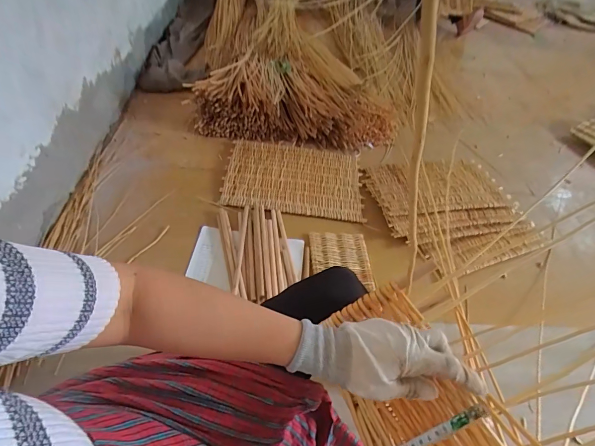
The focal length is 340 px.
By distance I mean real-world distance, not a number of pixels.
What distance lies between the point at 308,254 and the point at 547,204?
0.964 metres

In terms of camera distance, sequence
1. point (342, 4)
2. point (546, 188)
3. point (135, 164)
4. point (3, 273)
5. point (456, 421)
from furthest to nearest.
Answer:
point (342, 4) > point (546, 188) > point (135, 164) > point (456, 421) > point (3, 273)

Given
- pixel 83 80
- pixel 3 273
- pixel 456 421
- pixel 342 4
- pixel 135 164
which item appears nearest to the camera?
pixel 3 273

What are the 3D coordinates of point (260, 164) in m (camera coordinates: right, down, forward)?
(-0.140, -0.226, 1.309)

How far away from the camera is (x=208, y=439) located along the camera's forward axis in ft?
1.404

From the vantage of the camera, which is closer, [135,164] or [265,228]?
[265,228]

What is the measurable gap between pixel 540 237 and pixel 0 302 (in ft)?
4.747

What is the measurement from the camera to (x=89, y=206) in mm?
1129

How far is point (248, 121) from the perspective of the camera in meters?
1.365

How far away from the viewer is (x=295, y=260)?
3.493 feet

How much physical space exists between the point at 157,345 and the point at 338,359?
186 mm

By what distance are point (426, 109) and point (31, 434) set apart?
1777 millimetres

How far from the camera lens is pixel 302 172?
1.313 metres

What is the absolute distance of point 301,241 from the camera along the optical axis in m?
1.127

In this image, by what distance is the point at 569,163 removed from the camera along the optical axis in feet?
4.878

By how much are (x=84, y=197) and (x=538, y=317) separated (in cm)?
151.5

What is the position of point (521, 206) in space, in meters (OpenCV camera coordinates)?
(0.827, -0.061, 1.254)

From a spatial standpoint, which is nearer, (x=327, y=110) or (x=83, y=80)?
(x=83, y=80)

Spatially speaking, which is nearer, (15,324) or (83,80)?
(15,324)

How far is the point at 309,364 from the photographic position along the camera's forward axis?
0.351 m

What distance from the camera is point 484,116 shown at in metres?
1.760

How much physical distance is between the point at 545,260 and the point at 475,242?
0.265 meters

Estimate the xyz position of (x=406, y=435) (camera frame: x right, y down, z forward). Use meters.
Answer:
(0.129, 0.252, 0.403)
